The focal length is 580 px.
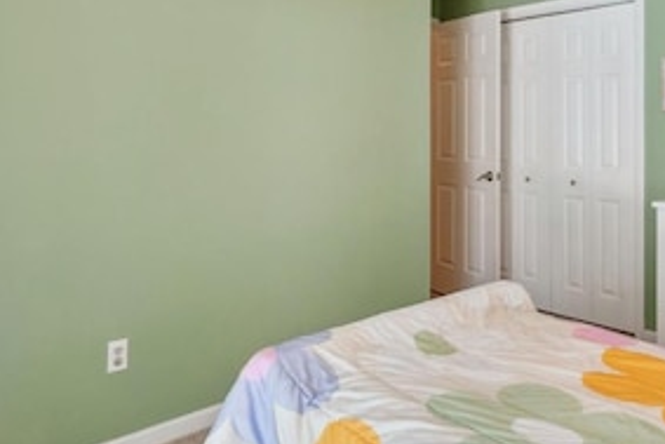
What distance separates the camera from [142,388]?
103 inches

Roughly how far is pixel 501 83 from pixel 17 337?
2.95 m

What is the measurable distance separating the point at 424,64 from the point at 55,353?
7.32 feet

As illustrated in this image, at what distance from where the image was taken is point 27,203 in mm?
2259

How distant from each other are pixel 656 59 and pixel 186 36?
2489mm

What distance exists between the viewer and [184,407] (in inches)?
107

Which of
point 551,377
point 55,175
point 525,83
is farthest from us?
point 525,83

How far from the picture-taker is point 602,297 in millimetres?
3401

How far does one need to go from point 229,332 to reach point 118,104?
1.09 metres

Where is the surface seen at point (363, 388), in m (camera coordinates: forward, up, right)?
(1.51, -0.39, 0.09)

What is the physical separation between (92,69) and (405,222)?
1.79m

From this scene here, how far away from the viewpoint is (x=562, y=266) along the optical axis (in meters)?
3.61

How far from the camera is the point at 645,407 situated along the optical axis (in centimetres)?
136

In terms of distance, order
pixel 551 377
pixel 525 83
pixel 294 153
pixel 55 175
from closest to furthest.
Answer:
pixel 551 377 → pixel 55 175 → pixel 294 153 → pixel 525 83

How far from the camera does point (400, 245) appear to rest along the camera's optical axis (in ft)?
11.0

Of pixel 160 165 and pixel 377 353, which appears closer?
pixel 377 353

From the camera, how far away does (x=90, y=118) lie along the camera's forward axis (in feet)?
7.64

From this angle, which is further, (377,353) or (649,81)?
(649,81)

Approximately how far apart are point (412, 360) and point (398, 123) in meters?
1.82

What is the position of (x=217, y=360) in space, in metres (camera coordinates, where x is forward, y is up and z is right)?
(2.77, -0.57, -0.46)

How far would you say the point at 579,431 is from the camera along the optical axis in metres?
1.28

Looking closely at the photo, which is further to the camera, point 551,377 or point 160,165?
point 160,165

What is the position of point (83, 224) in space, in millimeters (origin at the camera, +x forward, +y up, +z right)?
(2375, 20, -888)
